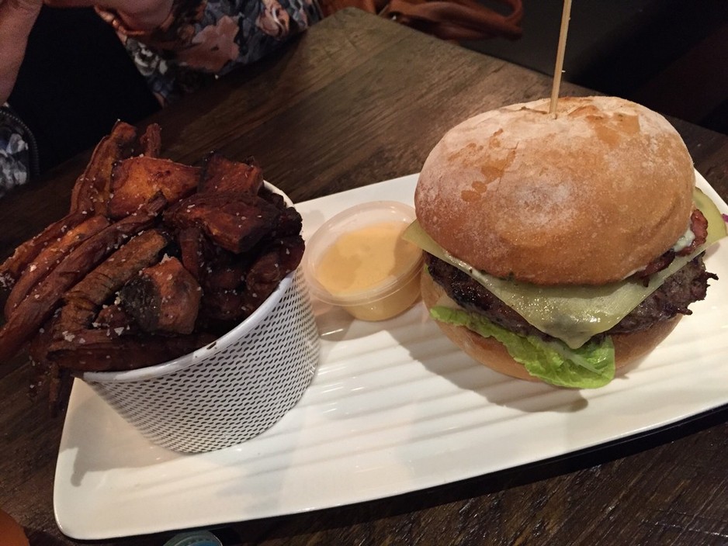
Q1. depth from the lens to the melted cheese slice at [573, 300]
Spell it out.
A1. two hundred eighty-nine millimetres

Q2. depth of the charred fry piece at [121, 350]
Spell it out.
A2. two hundred sixty-one millimetres

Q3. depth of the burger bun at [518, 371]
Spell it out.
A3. three hundred seven millimetres

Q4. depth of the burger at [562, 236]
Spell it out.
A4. two hundred seventy-nine millimetres

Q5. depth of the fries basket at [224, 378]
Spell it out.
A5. two hundred ninety-two millimetres

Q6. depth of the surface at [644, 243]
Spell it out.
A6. two hundred eighty-three millimetres

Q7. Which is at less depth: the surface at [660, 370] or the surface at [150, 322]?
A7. the surface at [150, 322]

